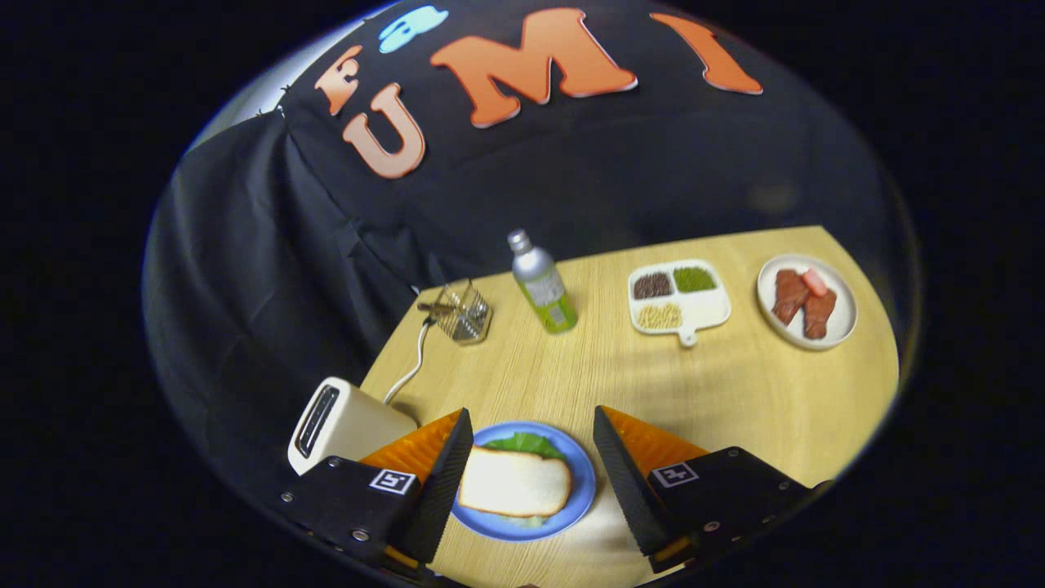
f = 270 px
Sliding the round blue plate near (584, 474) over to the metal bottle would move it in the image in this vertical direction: up.
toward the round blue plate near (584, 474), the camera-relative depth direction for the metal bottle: closer
